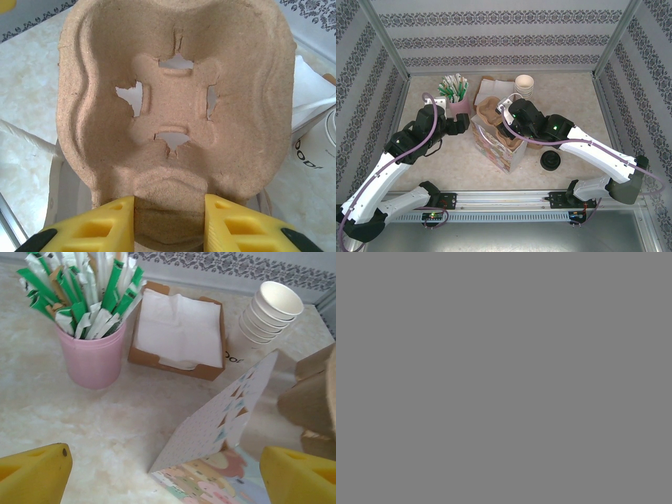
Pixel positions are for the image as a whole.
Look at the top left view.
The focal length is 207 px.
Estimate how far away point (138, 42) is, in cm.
11.3
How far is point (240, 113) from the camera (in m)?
0.104
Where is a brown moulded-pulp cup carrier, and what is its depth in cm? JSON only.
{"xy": [173, 94], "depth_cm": 13.0}
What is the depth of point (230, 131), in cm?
11.0
